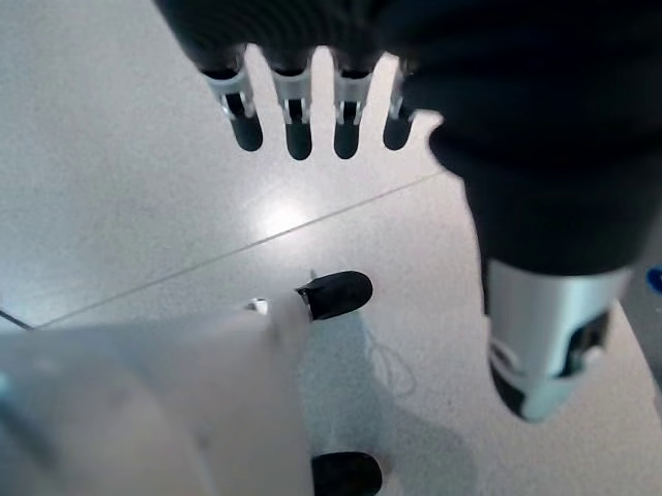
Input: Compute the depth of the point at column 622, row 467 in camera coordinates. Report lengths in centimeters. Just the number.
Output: 54.3
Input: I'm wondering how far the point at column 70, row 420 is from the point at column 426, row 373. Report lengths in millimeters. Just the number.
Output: 528
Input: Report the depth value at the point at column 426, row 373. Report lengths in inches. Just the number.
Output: 22.2
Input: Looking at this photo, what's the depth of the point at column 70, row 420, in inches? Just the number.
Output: 4.8
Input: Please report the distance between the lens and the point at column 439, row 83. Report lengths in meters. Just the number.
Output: 0.061
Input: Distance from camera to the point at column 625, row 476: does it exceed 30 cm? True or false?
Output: true
